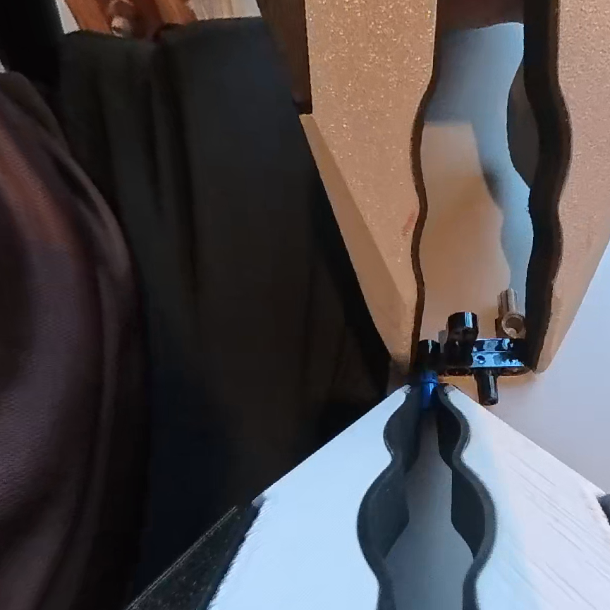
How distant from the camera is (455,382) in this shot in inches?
5.98

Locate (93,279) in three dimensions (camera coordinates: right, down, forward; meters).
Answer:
(-0.070, -0.004, 0.231)

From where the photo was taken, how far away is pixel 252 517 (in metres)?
0.090

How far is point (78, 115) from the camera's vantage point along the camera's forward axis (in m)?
0.324

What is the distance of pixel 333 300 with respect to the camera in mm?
264

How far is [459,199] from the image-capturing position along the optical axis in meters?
0.178

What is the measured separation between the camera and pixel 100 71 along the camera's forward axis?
0.339 meters

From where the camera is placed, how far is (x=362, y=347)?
191mm

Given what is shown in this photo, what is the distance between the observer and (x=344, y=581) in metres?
0.074

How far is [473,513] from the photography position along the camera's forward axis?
0.093 metres
